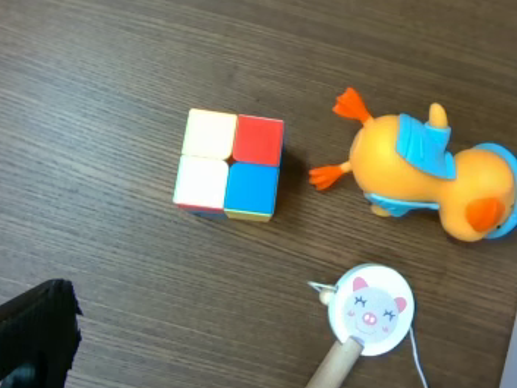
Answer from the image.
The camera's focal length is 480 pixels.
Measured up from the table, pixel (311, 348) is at 0.0 inches.
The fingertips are 7.4 inches off the table.
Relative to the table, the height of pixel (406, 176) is 1.8 inches.
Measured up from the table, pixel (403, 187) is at 1.6 inches.
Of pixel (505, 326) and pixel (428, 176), pixel (505, 326) is lower.
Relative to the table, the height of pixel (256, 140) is 2.0 inches.
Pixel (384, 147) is 1.8 inches above the table.
